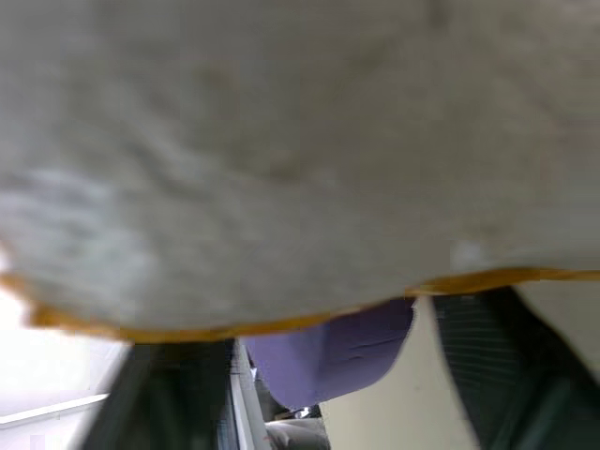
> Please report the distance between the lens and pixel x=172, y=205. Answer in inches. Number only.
2.6
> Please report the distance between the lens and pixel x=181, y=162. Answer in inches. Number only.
2.4
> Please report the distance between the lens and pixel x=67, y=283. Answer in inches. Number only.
2.7
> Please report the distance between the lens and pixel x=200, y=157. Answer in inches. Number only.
2.4
